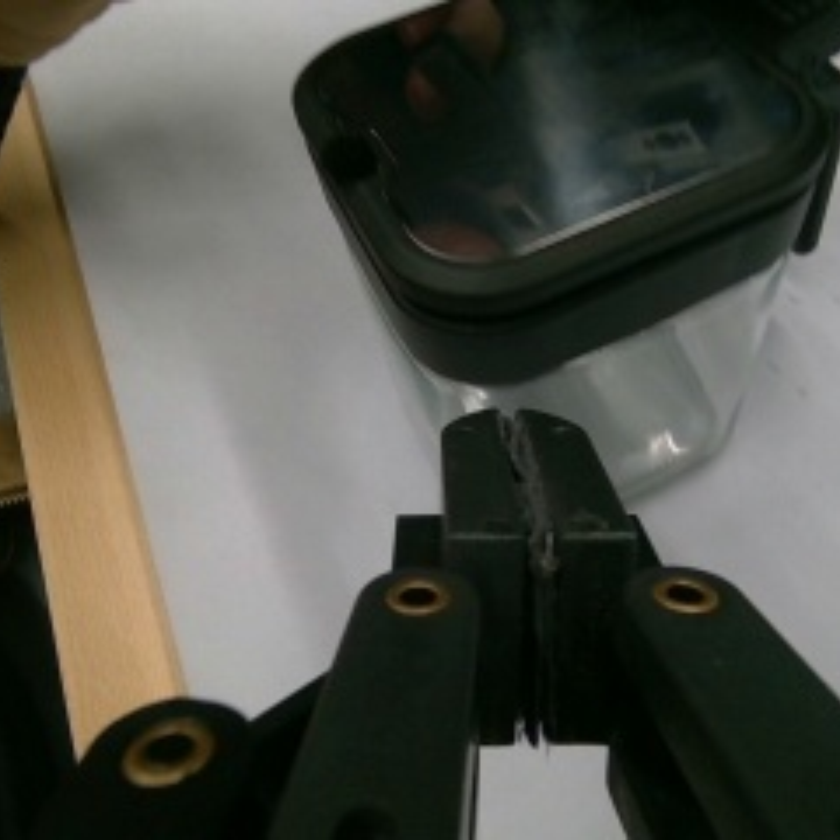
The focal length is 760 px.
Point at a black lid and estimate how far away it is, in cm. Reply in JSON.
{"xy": [498, 208], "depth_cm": 11.5}
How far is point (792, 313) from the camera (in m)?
0.202
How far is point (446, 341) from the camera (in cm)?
11.2
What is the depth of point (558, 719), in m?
0.074
